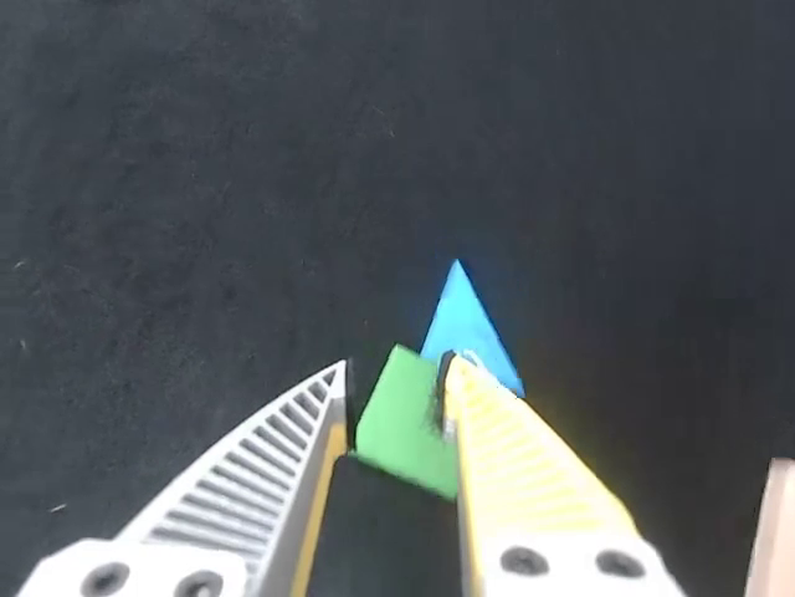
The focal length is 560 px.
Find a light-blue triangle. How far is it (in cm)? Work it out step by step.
Pixel: (462, 323)
Opposite edges: (428, 359), (494, 325)
Span in the image = sqrt((494 - 428)^2 + (359 - 325)^2) = 74 px
True span ≈ 2.4 cm
Depth = focal length * true span / span in the image = 560 * 2.4 / 74 = 18.2 cm
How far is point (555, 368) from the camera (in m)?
0.185
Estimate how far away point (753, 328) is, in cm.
19.2
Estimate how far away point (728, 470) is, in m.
0.181
